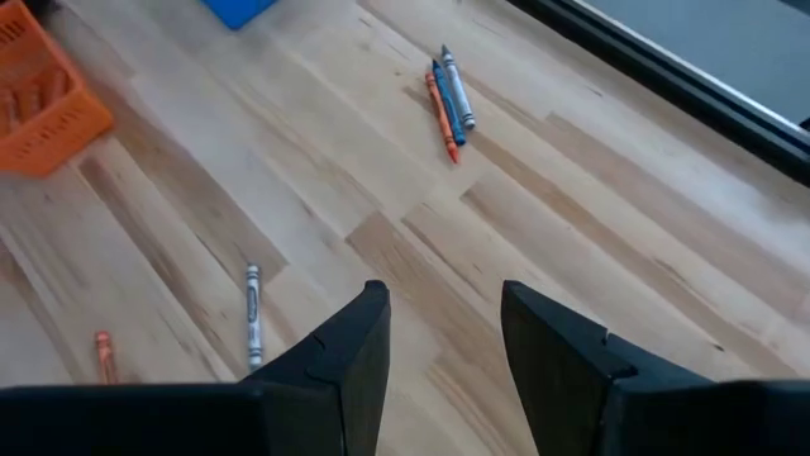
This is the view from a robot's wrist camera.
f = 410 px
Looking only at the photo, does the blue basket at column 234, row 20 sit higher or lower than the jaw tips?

Higher

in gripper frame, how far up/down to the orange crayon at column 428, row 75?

56 millimeters up

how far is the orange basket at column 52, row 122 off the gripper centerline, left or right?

330 millimeters to the left

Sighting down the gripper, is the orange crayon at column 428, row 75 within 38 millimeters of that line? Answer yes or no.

No

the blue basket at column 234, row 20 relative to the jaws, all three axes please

194 millimeters to the left, then 109 millimeters up, then 366 millimeters forward

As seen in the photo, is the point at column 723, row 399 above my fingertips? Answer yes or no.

No

